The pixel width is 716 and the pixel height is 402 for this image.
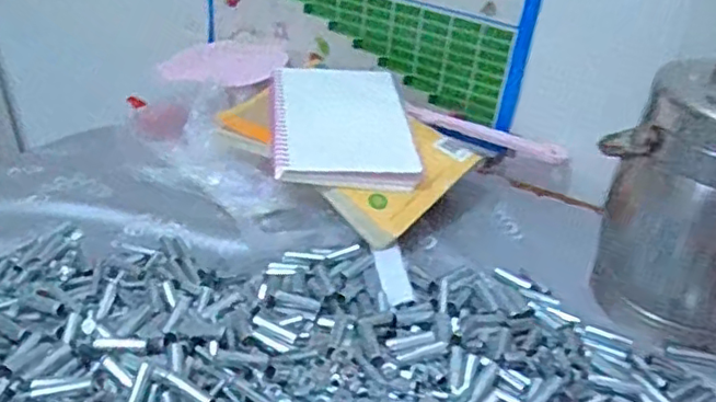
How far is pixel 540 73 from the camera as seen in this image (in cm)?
76.3

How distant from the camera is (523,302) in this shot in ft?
1.975

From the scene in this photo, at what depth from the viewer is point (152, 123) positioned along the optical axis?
2.542ft

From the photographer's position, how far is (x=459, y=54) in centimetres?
79.8

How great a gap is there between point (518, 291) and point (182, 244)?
329mm

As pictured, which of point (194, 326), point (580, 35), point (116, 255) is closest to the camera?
point (194, 326)

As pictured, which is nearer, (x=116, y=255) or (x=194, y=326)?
(x=194, y=326)

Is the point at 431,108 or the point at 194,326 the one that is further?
the point at 431,108

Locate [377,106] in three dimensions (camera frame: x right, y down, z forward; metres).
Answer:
(0.022, -0.106, 0.744)

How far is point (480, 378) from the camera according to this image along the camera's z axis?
0.495 metres

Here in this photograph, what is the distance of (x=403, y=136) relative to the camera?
2.320 feet

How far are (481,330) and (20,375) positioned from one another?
1.155 feet

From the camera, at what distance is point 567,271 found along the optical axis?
67.2cm

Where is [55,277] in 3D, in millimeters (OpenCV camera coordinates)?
(-268, 68, 585)

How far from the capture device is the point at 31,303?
1.790 feet

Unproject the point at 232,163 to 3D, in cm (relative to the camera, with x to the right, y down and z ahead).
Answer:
(-14.1, -4.2, 74.6)

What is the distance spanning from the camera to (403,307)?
1.882 feet

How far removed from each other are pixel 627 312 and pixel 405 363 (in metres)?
0.248

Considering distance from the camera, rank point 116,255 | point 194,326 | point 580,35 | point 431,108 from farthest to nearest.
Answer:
1. point 431,108
2. point 580,35
3. point 116,255
4. point 194,326

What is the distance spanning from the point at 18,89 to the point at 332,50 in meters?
0.814

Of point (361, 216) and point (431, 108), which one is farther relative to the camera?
point (431, 108)

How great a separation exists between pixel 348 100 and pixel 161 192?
0.232 metres

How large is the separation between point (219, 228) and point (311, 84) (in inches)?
8.39
